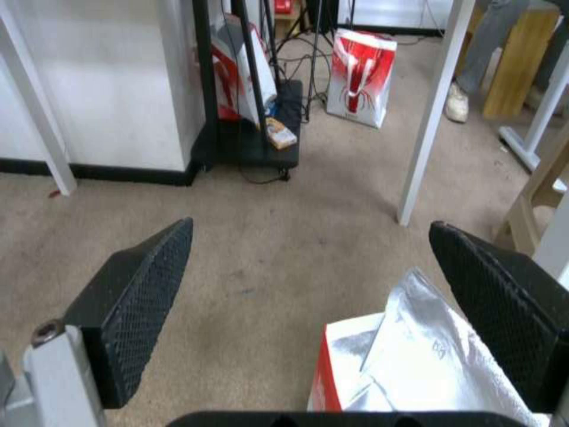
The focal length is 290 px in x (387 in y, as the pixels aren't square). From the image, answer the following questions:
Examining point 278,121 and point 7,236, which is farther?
point 278,121

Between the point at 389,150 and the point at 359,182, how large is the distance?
0.277 m

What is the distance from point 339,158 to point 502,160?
0.758m

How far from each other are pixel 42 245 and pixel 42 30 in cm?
48.3

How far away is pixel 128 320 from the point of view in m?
0.072

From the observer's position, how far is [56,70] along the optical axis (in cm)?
90.0

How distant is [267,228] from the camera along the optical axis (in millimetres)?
961

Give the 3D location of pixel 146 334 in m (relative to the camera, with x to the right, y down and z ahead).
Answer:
(-0.040, 0.025, 0.081)

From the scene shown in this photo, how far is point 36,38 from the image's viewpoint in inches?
33.76

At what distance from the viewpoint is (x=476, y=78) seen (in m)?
1.486

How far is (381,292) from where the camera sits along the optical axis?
815 mm

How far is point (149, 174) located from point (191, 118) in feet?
0.722

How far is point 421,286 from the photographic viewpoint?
17.40 inches

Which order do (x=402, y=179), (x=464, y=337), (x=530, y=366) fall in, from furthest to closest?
(x=402, y=179)
(x=464, y=337)
(x=530, y=366)

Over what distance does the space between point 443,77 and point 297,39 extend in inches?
70.92

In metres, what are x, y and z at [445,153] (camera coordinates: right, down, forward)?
(0.725, -0.211, 1.313)

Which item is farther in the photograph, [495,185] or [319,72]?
[319,72]

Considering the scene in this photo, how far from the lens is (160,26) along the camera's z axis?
827mm

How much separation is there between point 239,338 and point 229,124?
74.9 centimetres

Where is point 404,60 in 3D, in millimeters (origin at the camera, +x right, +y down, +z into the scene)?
(886, -875, 2162)

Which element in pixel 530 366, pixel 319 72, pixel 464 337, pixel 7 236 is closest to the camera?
pixel 530 366

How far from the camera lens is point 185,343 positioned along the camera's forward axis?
2.283ft

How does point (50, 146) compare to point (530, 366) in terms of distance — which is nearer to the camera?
point (530, 366)
